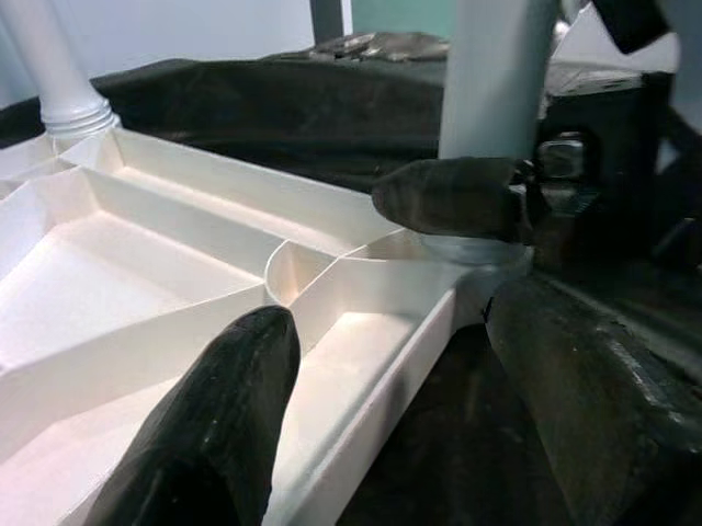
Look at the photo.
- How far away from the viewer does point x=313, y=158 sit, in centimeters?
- about 32.6 centimeters
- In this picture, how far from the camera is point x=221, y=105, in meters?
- about 0.388 meters
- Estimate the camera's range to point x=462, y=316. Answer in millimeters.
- about 188 millimeters
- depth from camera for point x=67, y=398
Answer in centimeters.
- about 15.8 centimeters
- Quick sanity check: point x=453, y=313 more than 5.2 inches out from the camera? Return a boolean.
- true
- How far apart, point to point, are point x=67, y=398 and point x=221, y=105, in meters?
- about 0.294 meters
